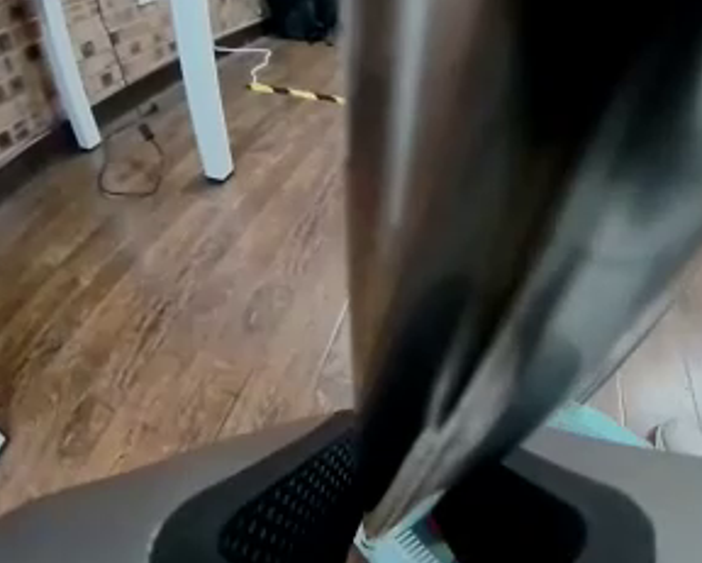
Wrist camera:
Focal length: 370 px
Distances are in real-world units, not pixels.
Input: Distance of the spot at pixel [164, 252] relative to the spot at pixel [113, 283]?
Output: 12.0 centimetres
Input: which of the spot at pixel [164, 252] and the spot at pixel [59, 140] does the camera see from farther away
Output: the spot at pixel [59, 140]
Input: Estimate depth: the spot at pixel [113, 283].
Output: 67.7 centimetres
